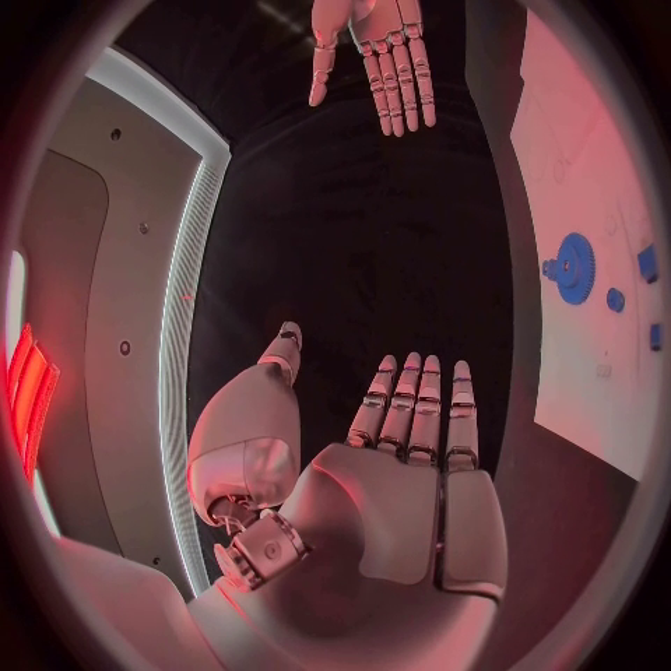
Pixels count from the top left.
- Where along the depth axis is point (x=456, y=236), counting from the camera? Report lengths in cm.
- 52.7 cm
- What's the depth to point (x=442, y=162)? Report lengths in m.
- 0.557 m
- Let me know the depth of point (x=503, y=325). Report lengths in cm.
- 44.8 cm
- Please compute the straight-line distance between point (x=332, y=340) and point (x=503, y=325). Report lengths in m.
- 0.563 m
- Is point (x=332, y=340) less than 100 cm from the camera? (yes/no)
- Yes
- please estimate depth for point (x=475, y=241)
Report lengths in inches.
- 19.7 in
